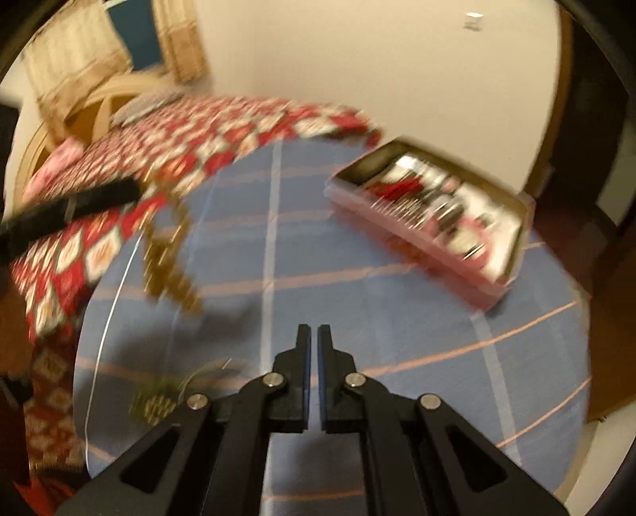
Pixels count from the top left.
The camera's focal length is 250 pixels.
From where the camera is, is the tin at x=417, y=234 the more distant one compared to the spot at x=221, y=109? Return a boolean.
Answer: False
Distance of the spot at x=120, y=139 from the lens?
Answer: The camera is 84.3 cm from the spot at x=120, y=139.
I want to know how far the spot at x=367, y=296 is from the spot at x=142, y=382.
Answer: Just about 21.4 cm.
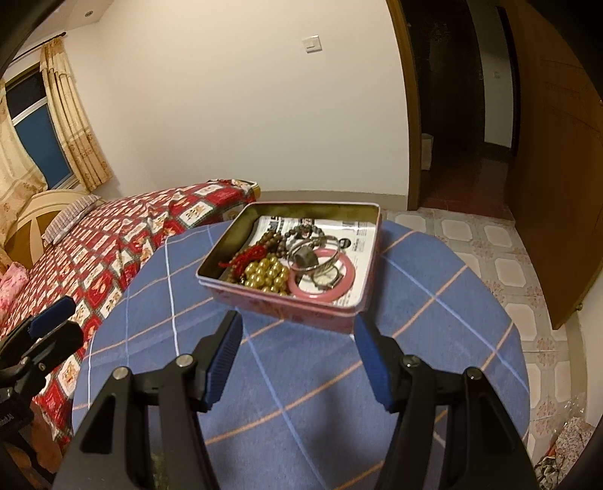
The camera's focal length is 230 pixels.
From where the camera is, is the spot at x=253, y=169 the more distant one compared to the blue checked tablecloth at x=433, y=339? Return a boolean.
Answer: True
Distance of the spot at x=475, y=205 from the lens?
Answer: The camera is 118.0 cm from the spot at x=475, y=205.
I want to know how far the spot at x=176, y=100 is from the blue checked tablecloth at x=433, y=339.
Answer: Just about 193.9 cm.
